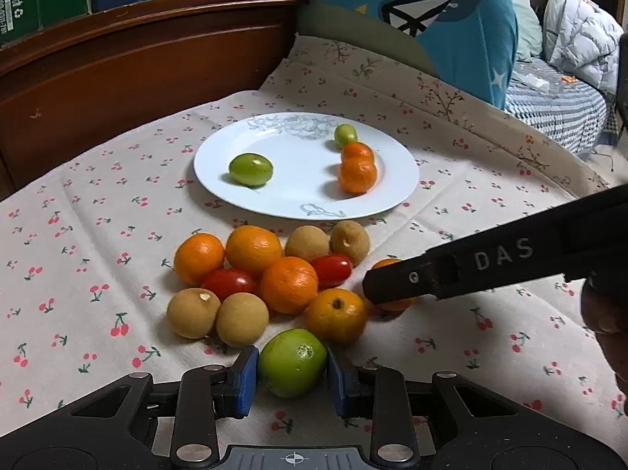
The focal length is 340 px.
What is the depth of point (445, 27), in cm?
27.0
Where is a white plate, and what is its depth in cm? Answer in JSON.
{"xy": [303, 190], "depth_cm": 27.5}
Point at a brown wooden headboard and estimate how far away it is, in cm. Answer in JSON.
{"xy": [86, 80], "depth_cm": 30.8}
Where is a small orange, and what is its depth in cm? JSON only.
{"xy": [198, 256], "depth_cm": 19.3}
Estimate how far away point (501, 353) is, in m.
0.171
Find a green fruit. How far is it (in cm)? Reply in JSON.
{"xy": [293, 360], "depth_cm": 13.7}
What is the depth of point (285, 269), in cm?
18.4
